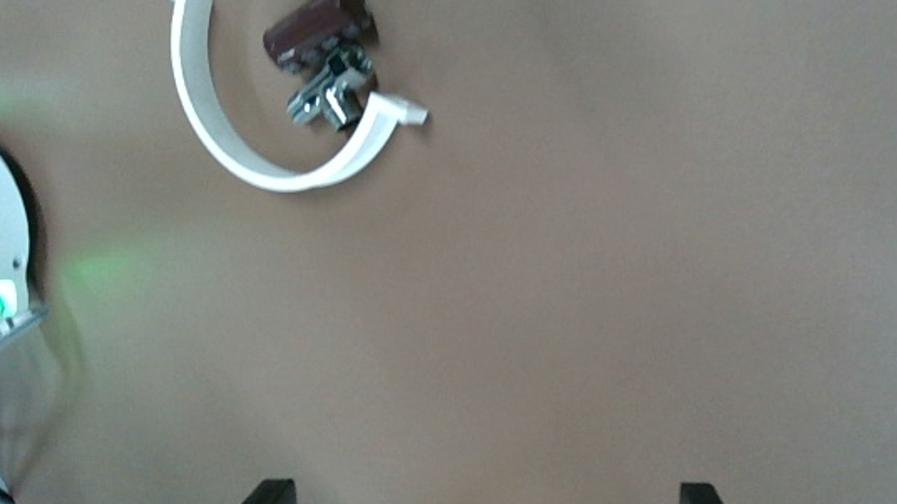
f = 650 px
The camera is 13.7 inches above the table.
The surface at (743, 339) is 0.0 inches above the table.
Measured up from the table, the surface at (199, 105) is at 0.6 inches.
